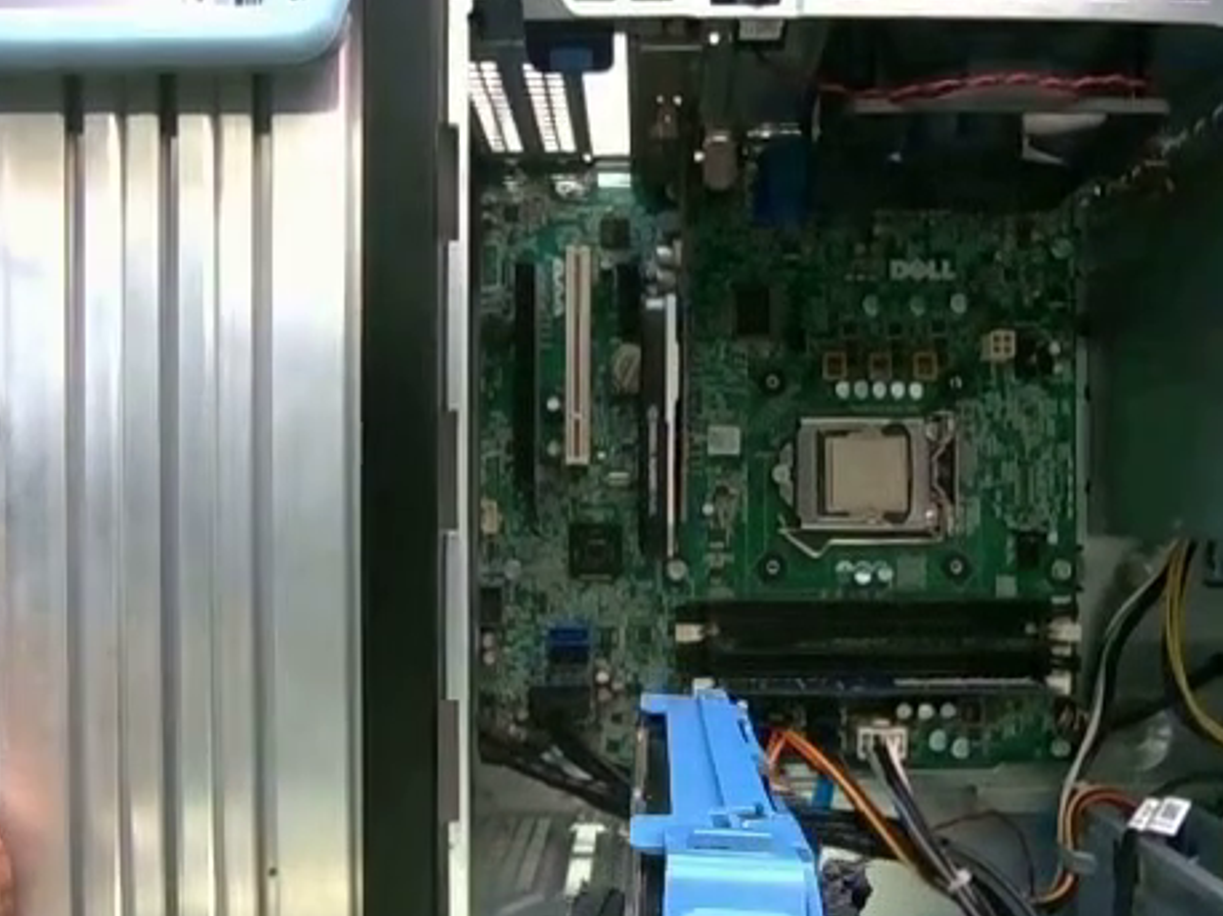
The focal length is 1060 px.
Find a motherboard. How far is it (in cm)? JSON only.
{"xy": [778, 452], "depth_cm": 42.8}
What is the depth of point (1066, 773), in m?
0.435
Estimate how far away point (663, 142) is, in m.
0.398
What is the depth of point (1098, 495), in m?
0.433
